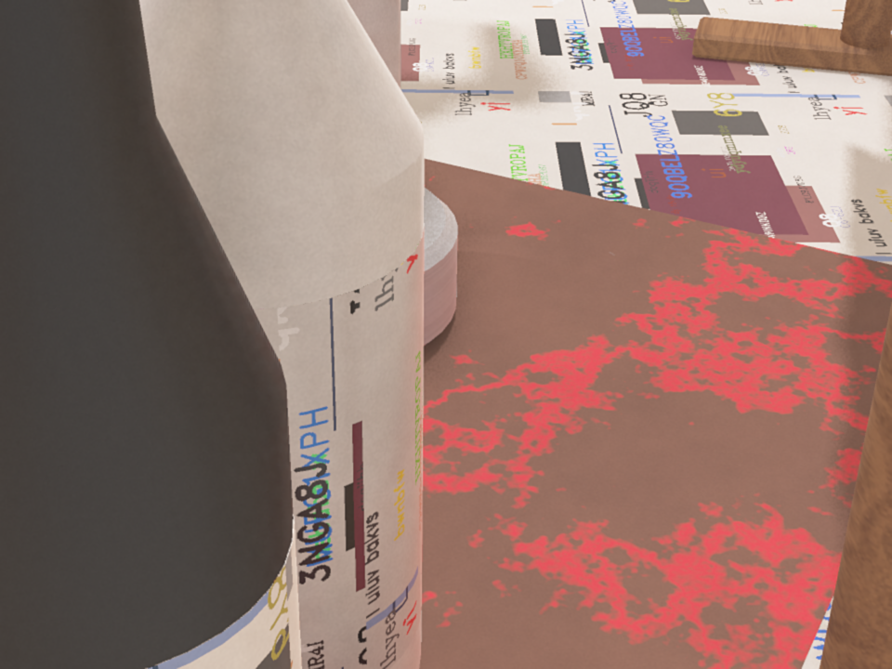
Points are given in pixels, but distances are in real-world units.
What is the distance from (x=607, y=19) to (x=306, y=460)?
52.2 cm

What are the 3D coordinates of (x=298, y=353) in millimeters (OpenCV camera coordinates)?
(-27, 4, 268)

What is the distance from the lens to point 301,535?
0.290m

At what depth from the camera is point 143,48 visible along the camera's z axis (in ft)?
0.556

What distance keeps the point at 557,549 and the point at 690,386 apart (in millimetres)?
93

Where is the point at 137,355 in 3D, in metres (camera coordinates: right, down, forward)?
(-0.036, 0.002, 0.170)

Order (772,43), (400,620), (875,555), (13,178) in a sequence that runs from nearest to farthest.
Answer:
(13,178) → (875,555) → (400,620) → (772,43)

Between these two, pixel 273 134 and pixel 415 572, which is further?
pixel 415 572

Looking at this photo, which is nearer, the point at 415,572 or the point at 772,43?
the point at 415,572

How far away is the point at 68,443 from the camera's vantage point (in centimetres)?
16.8

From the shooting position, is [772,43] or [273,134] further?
[772,43]

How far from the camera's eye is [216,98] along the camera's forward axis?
0.250m

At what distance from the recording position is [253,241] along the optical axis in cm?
25.4

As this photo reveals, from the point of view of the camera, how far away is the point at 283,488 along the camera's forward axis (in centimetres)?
19.7

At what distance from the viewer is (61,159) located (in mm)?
162

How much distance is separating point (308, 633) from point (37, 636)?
0.131m

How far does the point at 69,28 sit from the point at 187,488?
5.6cm

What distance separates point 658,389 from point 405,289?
188mm

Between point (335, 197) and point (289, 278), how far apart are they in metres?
0.017

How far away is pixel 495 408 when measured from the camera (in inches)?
17.39

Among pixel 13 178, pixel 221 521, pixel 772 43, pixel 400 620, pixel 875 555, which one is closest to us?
pixel 13 178

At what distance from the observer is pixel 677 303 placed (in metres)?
0.499

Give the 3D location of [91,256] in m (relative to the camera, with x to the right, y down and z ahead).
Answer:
(-0.041, -0.009, 0.166)
